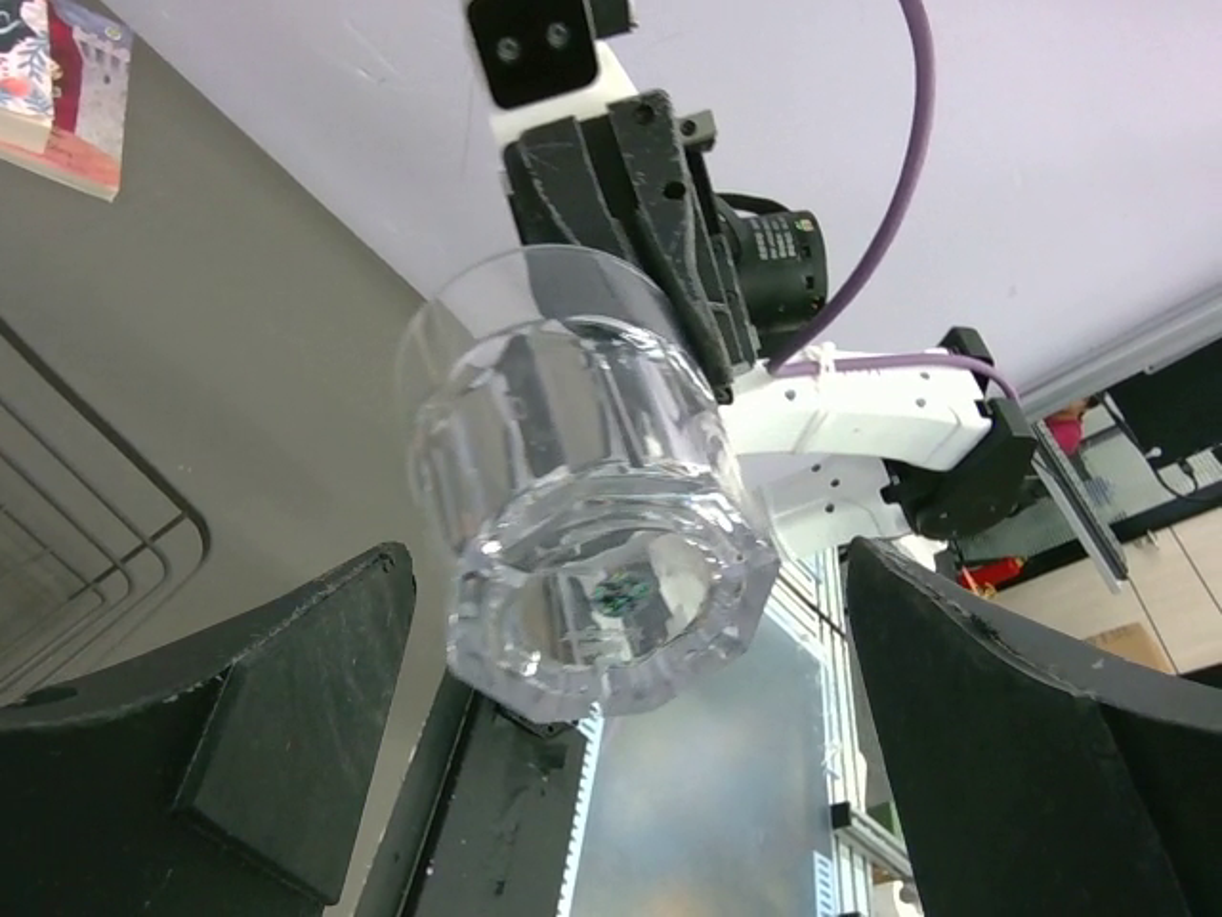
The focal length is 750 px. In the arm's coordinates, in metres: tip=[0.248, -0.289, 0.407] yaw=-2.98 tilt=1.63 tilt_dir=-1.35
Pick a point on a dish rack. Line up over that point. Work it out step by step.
Dish rack: at (100, 539)
Where the gripper would land: (625, 555)
Gap right in the picture ≈ -0.069 m
Gap up in the picture ≈ 0.186 m
Picture right, in the arm's axes = (cos(yaw), sin(yaw)) = (cos(-2.98), sin(-2.98)) = (-0.987, -0.161)
Picture up, in the arm's axes = (-sin(yaw), cos(yaw)) = (0.161, -0.987)
Move = gap right × picture right + gap up × picture up = -0.069 × (-0.987, -0.161) + 0.186 × (0.161, -0.987) = (0.098, -0.172) m
Target = tip + move = (0.248, -0.289) + (0.098, -0.172) = (0.346, -0.461) m
Distance to move = √(0.098² + (-0.172)²) = 0.198 m
Lined up before the move (within 0.02 m)? 0.198 ≥ 0.02, so no
